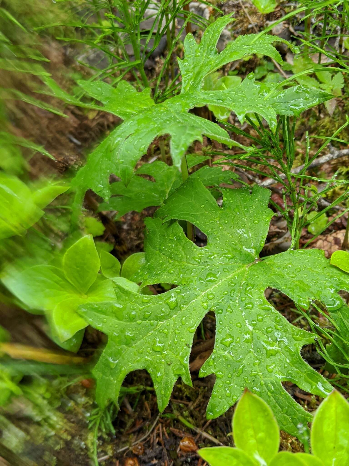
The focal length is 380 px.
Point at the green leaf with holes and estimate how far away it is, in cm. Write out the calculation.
Location: (178, 108)
Edge pixels: (72, 182), (290, 44)
Size in pixels = √((290 - 72)² + (182 - 44)²) = 258 px
Real size ≈ 16.1 cm
Distance from the camera = focal length × real size / size in pixels = 380 × 16.1 / 258 = 23.7 cm
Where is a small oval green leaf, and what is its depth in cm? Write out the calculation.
Location: (132, 264)
Edge pixels: (122, 276), (143, 252)
Size in pixels = √((143 - 122)² + (276 - 252)²) = 32 px
Real size ≈ 2.6 cm
Distance from the camera = focal length × real size / size in pixels = 380 × 2.6 / 32 = 30.9 cm
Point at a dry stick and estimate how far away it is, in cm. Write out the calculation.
Location: (198, 430)
Edge pixels: (177, 416), (222, 445)
Size in pixels = √((222 - 177)² + (445 - 416)²) = 54 px
Real size ≈ 4.0 cm
Distance from the camera = focal length × real size / size in pixels = 380 × 4.0 / 54 = 28.1 cm
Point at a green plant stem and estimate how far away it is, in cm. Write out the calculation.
Location: (185, 177)
Edge pixels: (183, 156), (192, 241)
Size in pixels = √((192 - 183)² + (241 - 156)²) = 85 px
Real size ≈ 6.7 cm
Distance from the camera = focal length × real size / size in pixels = 380 × 6.7 / 85 = 30.0 cm
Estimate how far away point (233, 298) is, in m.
0.249
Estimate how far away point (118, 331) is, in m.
0.238
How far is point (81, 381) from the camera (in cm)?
29.0
